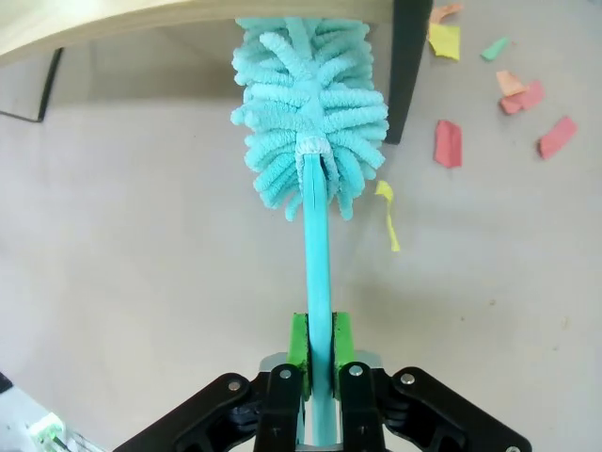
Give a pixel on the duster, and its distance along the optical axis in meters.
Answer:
(309, 113), 0.126 meters

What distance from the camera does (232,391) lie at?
9.1 cm

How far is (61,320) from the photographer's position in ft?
1.15

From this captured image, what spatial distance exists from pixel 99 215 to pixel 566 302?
1.400 ft

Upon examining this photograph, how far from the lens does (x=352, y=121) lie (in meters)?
0.13

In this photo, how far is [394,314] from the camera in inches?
9.19

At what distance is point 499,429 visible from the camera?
0.218ft

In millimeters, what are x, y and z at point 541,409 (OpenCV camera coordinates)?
(201, 139, 197)

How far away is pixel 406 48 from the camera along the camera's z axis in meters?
0.11

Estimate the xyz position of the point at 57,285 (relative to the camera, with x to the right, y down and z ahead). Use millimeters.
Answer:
(-284, 61, 348)

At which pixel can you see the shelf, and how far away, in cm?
(142, 23), 11.1 cm

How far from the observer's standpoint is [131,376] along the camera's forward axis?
0.32 m

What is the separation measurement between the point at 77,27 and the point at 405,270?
0.24 metres

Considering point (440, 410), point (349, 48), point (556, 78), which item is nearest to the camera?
point (440, 410)

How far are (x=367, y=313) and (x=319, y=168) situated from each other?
0.15 meters

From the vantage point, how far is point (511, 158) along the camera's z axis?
20.2cm

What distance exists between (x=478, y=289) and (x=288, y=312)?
14.2cm

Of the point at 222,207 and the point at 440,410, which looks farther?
the point at 222,207

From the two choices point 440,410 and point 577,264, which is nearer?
point 440,410
